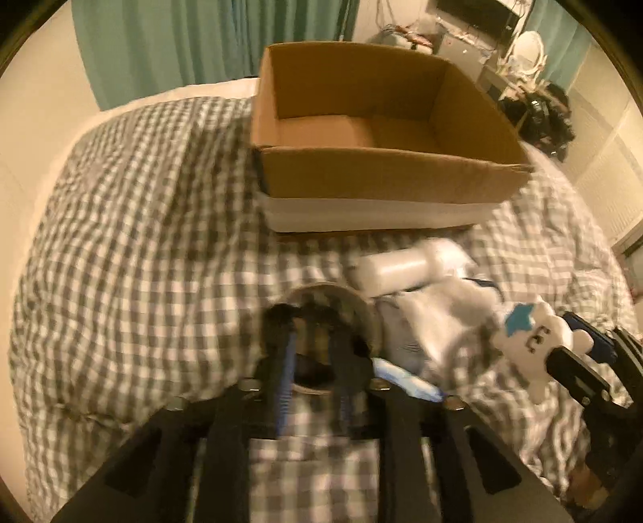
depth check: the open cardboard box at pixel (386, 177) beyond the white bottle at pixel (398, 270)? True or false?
False
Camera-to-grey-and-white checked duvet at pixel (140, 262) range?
Close to 20 cm.
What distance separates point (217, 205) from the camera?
It's roughly 23 cm from the lens.
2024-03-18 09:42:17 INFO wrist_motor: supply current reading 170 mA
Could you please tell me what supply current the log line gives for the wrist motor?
The log line gives a supply current of 170 mA.
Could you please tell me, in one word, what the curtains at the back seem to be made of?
Fabric
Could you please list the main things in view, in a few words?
Box, bottle, plush toy, checked bedding, curtains, gripper
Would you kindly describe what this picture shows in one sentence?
A black gripper reaches over a checked bed cover holding an open box, a white bottle, a small white plush toy and some other small items, with green curtains behind.
